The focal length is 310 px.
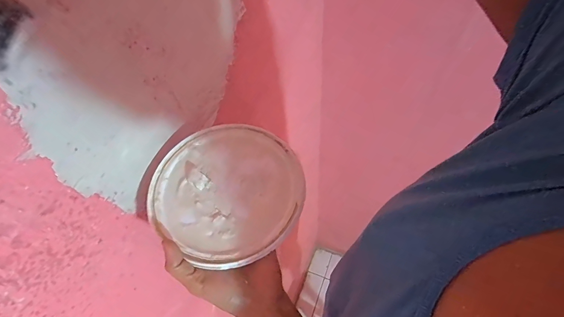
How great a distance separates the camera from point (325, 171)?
1792 millimetres

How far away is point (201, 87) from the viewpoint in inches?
18.04

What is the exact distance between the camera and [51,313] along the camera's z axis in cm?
32.5

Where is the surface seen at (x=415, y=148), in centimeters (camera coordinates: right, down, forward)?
(62.8, -4.9, 145.6)

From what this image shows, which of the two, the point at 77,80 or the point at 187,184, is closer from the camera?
the point at 77,80

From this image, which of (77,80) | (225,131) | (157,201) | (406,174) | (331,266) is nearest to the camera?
(77,80)

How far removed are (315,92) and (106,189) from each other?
1107 mm

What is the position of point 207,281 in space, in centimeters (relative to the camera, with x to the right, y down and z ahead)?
(-7.5, 12.2, 31.0)

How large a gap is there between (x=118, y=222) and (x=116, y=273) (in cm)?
7.6

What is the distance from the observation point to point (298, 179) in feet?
1.200

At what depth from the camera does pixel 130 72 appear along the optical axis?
33.3 centimetres

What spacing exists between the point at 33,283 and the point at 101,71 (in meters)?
0.212

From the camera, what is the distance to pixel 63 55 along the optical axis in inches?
10.27

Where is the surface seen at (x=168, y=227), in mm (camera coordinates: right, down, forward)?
(-125, 77, 345)

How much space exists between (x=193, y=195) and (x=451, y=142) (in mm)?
1304

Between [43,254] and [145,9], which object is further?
[145,9]

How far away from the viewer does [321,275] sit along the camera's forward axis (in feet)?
7.509

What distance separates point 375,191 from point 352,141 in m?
0.411

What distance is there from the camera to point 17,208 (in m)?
0.263

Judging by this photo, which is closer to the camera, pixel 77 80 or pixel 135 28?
pixel 77 80

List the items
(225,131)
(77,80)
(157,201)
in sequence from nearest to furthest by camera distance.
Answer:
(77,80)
(157,201)
(225,131)

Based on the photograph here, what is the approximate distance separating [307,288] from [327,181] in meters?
0.879

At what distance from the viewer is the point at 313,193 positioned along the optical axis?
6.365ft
